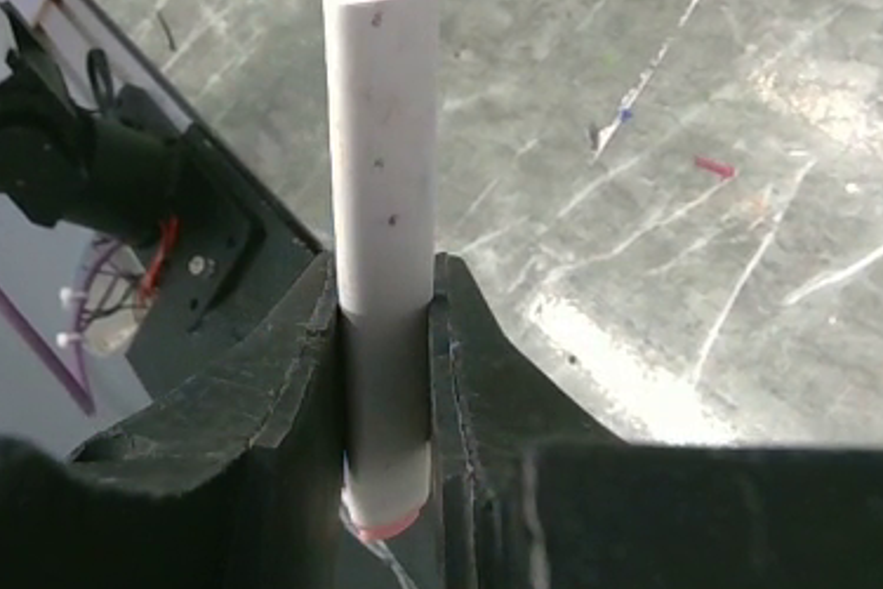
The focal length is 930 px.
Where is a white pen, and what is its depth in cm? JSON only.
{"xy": [382, 1], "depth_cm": 9.8}
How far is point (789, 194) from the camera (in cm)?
31.2
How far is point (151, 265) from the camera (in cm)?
53.3
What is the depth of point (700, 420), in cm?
31.0
